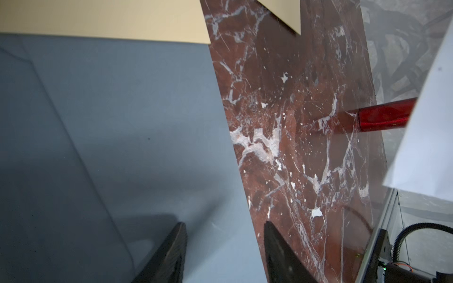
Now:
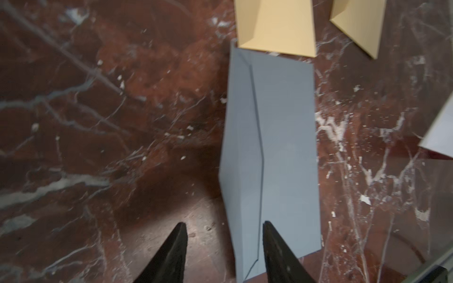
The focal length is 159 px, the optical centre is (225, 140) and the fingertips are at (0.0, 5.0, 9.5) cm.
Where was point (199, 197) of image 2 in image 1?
out of view
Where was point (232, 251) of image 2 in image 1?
out of view
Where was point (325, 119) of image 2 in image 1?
[249, 136]
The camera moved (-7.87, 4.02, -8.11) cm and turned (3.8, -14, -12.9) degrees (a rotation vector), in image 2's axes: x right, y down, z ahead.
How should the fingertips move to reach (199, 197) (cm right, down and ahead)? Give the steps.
Same point in image 1: out of view, so can't triangulate
Estimated depth ≈ 14.6 cm
Right of the camera ≈ -2.3 cm
Down from the camera ≈ 4.9 cm
From the fingertips = (right, down, depth) - fingertips = (-2.3, 4.9, 14.6) - (0.0, 5.0, 9.5) = (-2.3, -0.1, 5.1) cm
If I closed now, would that point be between the fingertips? no
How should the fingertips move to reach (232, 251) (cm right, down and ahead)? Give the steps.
Same point in image 1: out of view, so can't triangulate
Estimated depth ≈ 15.6 cm
Right of the camera ≈ 0.7 cm
Down from the camera ≈ 10.2 cm
From the fingertips = (right, down, depth) - fingertips = (0.7, 10.2, 15.6) - (0.0, 5.0, 9.5) = (0.7, 5.2, 6.1) cm
If I closed now, would that point be between the fingertips? no
